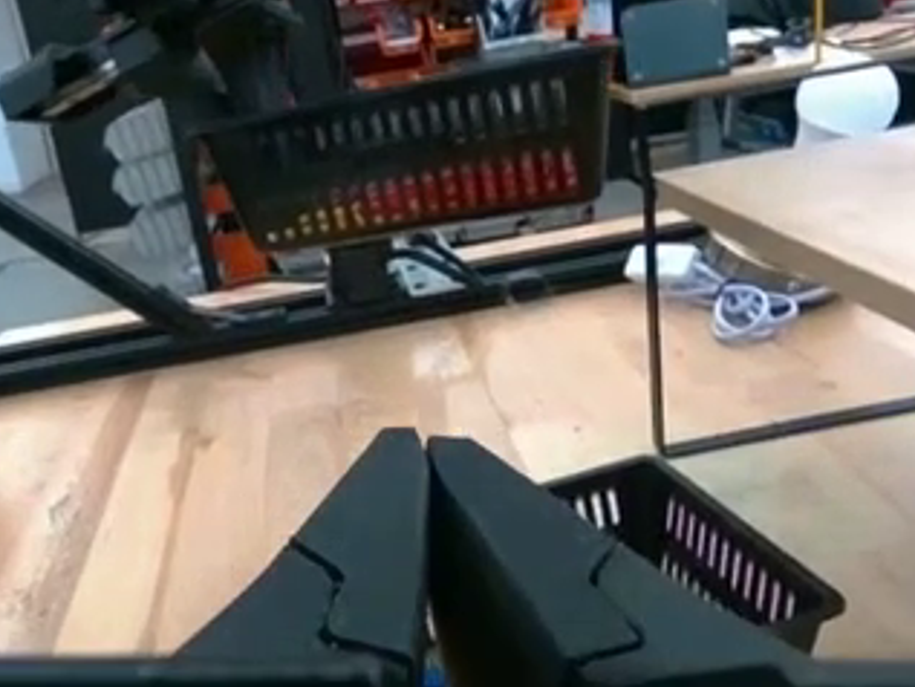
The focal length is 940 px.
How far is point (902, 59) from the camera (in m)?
2.104
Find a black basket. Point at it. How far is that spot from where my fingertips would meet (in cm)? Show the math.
Where the fingertips would meet: at (419, 464), depth ≈ 10.9 cm
Black basket: at (460, 145), depth ≈ 32.1 cm
Forward = object depth - fingertip depth = 32.1 - 10.9 = 21.2 cm
Right of the fingertips ≈ 3.5 cm
Down from the fingertips ≈ -7.3 cm
Total distance = sqrt(forward^2 + right^2 + down^2) = sqrt(21.2^2 + 3.5^2 + (-7.3)^2) = 22.7 cm
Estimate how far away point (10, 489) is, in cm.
58.1
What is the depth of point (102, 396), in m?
0.704
